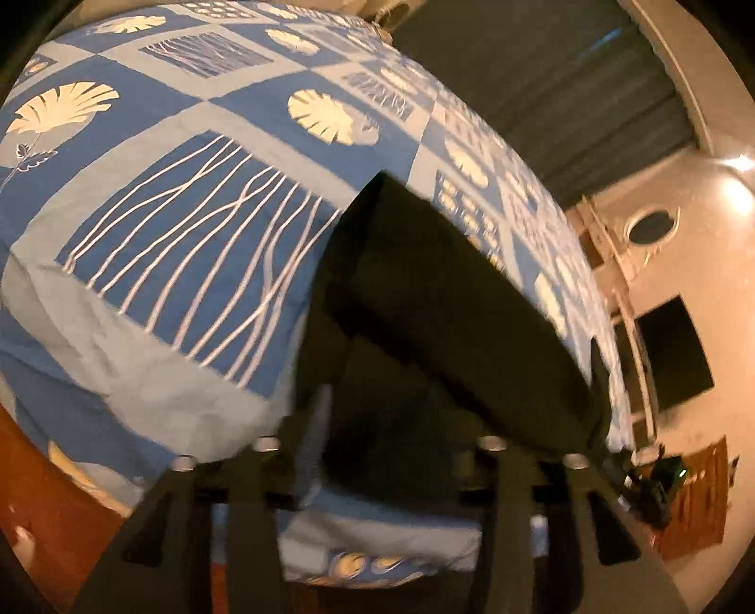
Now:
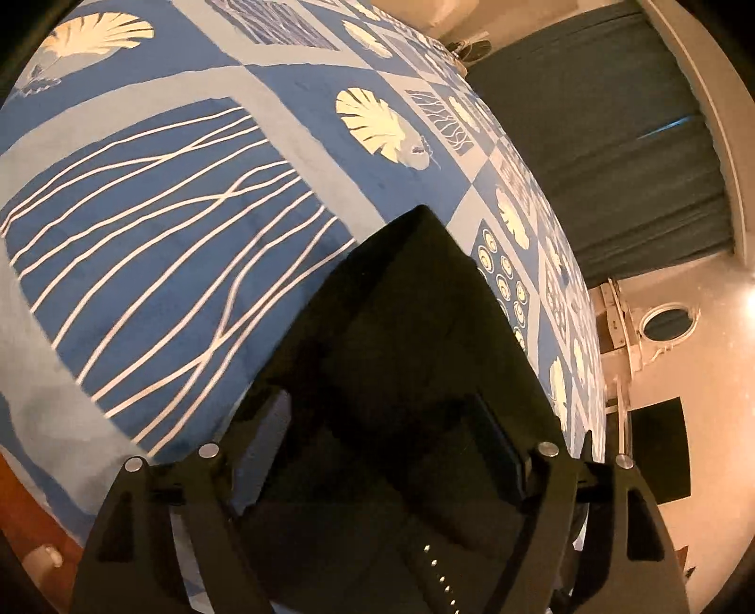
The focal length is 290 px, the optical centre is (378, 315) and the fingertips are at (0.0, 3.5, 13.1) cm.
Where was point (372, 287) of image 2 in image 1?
[360, 237]
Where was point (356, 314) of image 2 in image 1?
[355, 257]
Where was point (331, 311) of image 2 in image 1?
[338, 260]
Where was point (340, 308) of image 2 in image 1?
[345, 259]
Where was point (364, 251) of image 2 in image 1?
[349, 216]
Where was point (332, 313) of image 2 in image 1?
[339, 261]
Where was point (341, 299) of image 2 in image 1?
[344, 253]
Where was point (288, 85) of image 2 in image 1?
[248, 107]
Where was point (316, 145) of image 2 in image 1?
[288, 148]
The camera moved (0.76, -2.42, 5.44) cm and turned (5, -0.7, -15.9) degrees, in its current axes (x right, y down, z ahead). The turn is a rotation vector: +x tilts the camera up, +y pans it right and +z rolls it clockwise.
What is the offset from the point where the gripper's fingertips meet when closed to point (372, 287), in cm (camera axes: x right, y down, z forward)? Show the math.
In image 1: (360, 237)
Lens distortion: too large to triangulate
Estimated depth ~ 15.0 cm
Right of the camera = (x - centre x) * depth / focal length = (372 - 378) * 15.0 / 290 = -0.3 cm
Down from the camera = (y - centre y) * depth / focal length = (287 - 315) * 15.0 / 290 = -1.4 cm
Offset = (right, down, depth) - fingertips = (-0.3, -1.4, 15.0) - (0.0, 3.5, 13.1) = (-0.3, -4.9, 1.9) cm
Between the fingers? no
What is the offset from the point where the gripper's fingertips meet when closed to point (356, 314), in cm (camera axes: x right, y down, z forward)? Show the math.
In image 1: (355, 257)
Lens distortion: small
With the camera's turn undone = (355, 257) rotated by (-5, 0.7, 15.9) degrees = (372, 279)
Disparity in y = 279 - 314 = -35 px
Pixels from centre = 279 - 315 = -36 px
Depth = (focal length * move down - pixels from centre * move ahead) / disparity = (290 * (-2.42) - (-36) * 5.44) / (-35) = (-701.8 - (-195.84)) / (-35) = -505.96 / (-35) = 14.5 cm
Right of the camera = (x - centre x) * depth / focal length = (356 - 378) * 14.5 / 290 = -1.1 cm
Down from the camera = (y - centre y) * depth / focal length = (314 - 315) * 14.5 / 290 = -0.1 cm
Offset = (right, down, depth) - fingertips = (-1.1, -0.1, 14.5) - (0.0, 3.5, 13.1) = (-1.1, -3.6, 1.4) cm
Between the fingers? no
